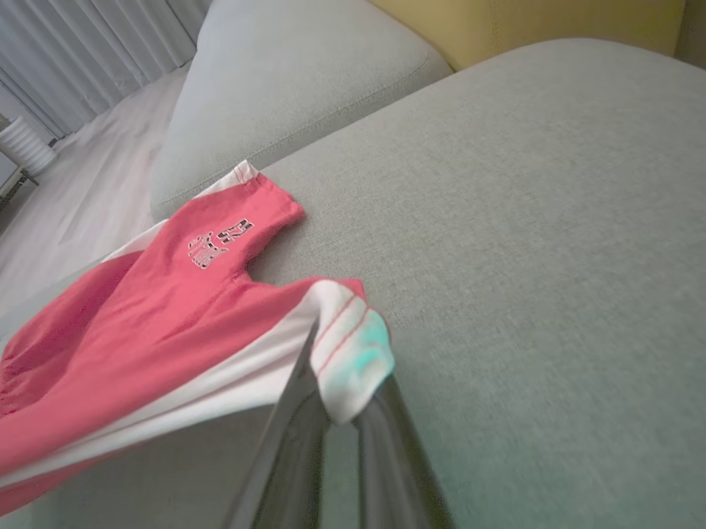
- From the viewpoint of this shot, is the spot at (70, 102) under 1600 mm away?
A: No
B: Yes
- A
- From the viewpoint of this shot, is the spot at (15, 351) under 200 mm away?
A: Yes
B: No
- B
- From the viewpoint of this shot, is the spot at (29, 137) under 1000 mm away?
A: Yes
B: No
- B
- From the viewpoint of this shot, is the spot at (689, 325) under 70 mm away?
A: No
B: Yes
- A
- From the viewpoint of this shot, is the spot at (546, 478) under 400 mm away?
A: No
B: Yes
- B
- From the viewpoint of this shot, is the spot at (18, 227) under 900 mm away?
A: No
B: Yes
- A
